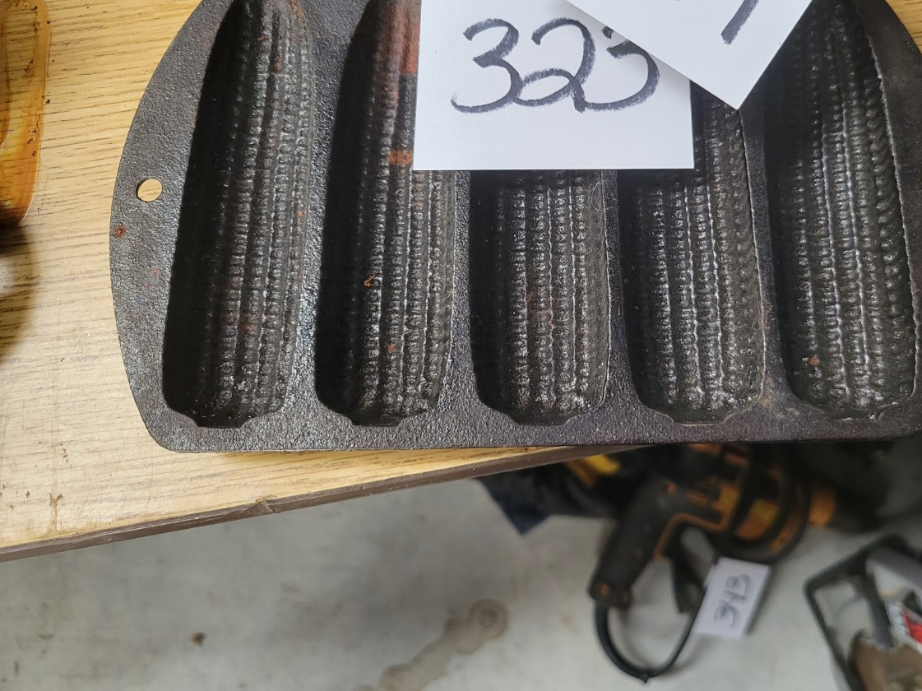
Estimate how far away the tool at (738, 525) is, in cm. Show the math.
Opposite edges: (606, 656), (841, 491)
True size across the view ≈ 28.6 cm
Size in the image = √((841 - 606)² + (656 - 491)²) = 287 px
Focal length ≈ 890 px
Depth = focal length × true size / size in the image = 890 × 28.6 / 287 = 88.7 cm
